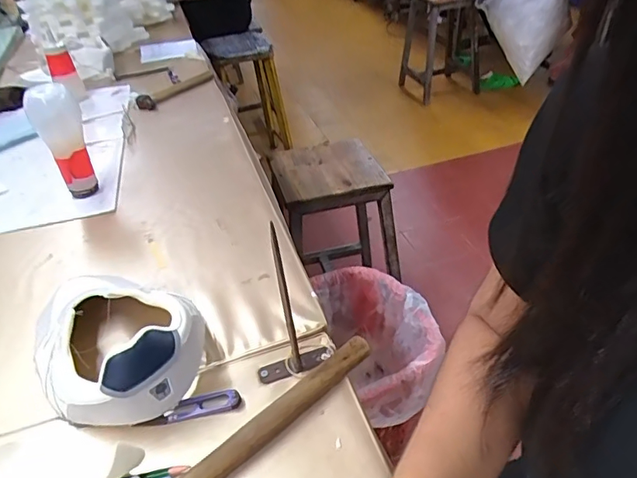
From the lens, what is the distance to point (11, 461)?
43.6cm

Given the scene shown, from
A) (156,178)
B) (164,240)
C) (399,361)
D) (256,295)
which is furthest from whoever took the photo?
(399,361)

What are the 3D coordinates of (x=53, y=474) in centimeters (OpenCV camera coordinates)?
(-22.9, 20.3, 42.9)

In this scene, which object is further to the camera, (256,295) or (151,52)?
(151,52)

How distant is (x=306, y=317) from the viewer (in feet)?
1.790

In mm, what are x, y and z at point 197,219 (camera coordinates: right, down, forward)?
(-181, -28, 743)

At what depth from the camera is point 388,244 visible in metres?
1.252

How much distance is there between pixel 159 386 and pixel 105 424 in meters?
0.068

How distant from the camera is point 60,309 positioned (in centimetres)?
58.2

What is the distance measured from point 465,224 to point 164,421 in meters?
1.580

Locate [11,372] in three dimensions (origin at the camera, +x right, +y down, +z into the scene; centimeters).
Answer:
(-32.7, 14.2, 52.8)

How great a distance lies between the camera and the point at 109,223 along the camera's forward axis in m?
0.738

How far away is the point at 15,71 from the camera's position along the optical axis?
1.322 m

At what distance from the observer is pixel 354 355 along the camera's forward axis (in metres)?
0.492

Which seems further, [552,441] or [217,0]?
[217,0]

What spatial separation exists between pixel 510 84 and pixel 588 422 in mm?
2773

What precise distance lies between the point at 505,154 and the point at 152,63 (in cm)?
151.7

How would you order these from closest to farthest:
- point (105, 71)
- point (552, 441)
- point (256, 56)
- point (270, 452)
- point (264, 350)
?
point (552, 441), point (270, 452), point (264, 350), point (105, 71), point (256, 56)

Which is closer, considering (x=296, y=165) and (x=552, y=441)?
(x=552, y=441)

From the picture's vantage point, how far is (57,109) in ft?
2.333

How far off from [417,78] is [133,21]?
180.5cm

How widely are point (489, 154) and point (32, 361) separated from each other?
6.531 ft

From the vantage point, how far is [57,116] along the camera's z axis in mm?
722
